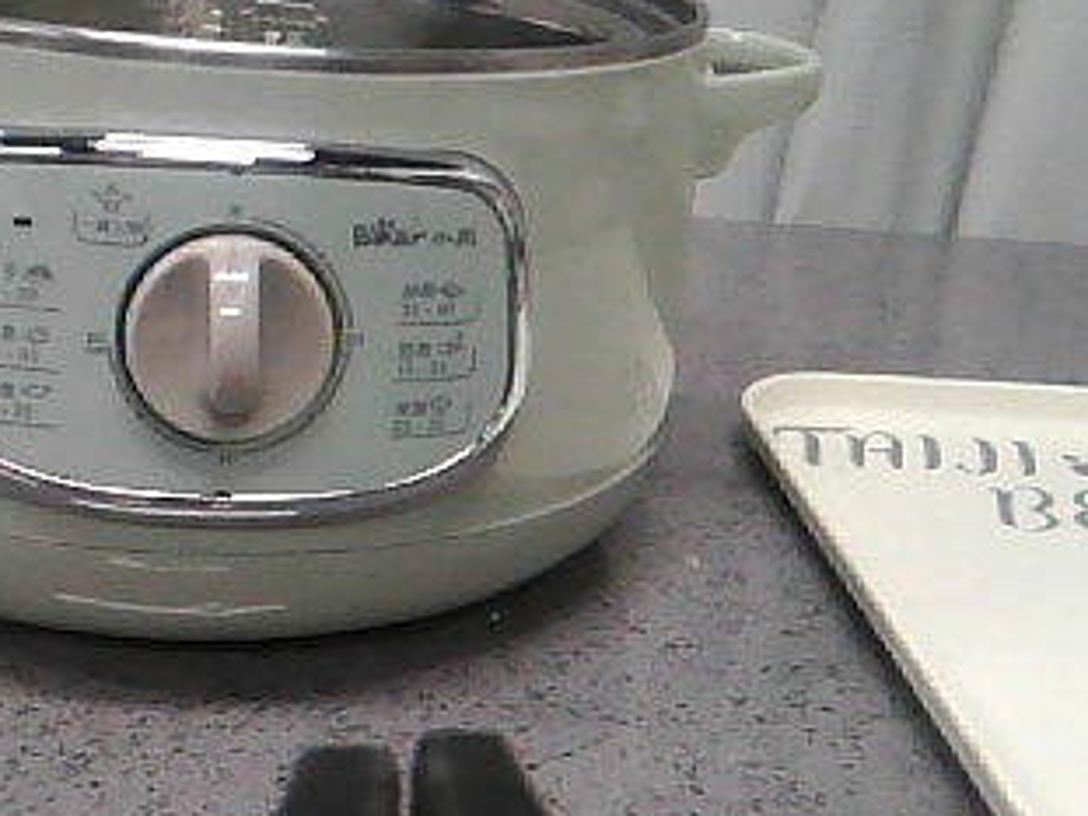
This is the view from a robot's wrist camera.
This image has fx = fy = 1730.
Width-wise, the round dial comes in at 3.9 centimeters.
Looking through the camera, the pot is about 30.8 centimeters away.
